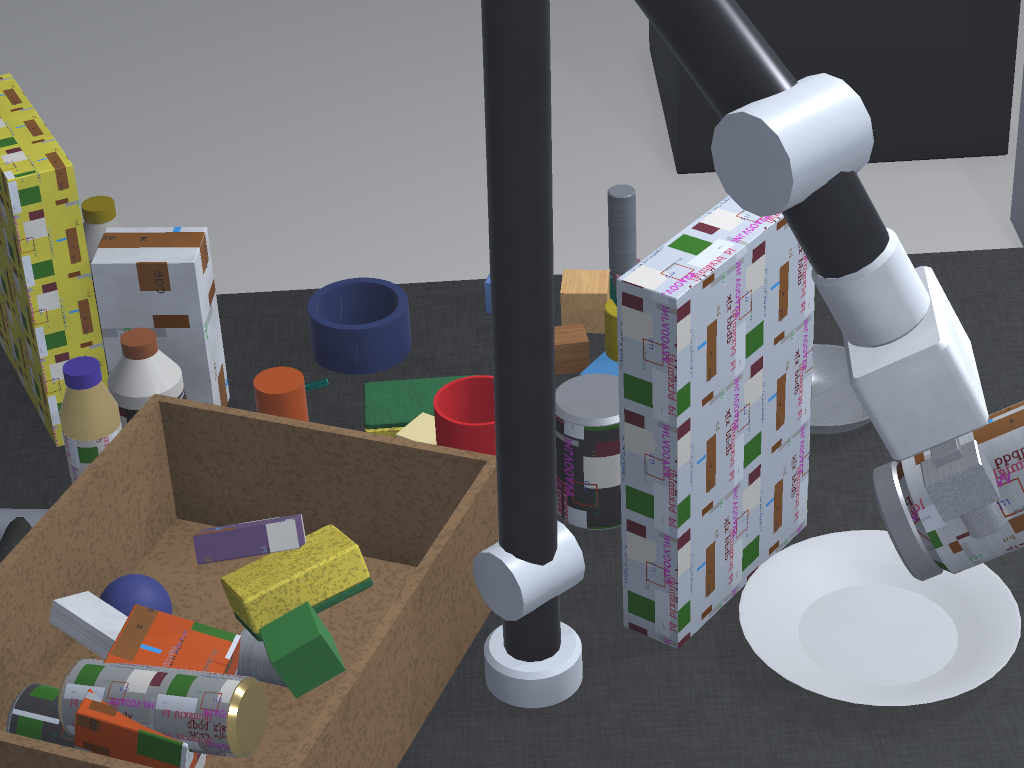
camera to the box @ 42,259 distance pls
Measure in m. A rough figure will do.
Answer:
1.9 meters
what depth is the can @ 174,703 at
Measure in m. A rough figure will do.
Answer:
1.5 meters
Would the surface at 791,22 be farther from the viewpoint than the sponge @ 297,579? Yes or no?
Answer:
Yes
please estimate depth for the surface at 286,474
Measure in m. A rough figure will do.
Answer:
1.8 meters
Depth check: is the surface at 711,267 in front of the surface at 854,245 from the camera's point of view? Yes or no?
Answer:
No
